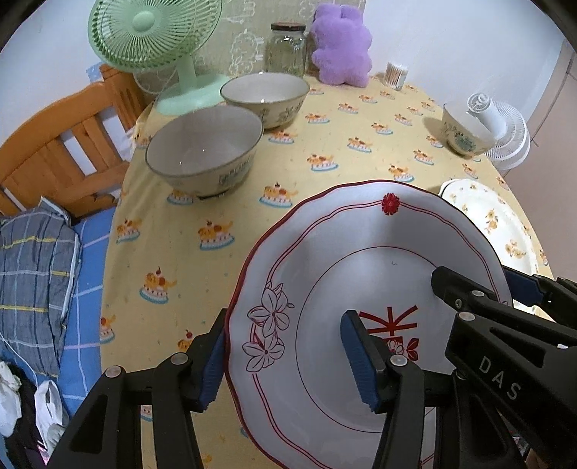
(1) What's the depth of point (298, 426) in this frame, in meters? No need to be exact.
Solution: about 0.08 m
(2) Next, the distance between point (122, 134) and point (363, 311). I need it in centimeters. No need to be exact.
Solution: about 69 cm
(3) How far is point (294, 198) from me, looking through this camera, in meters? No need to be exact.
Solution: about 0.26 m
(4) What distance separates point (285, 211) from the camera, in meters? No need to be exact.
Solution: about 0.25 m
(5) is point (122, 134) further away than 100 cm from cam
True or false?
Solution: false
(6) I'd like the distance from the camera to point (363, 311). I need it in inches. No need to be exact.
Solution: about 5 in
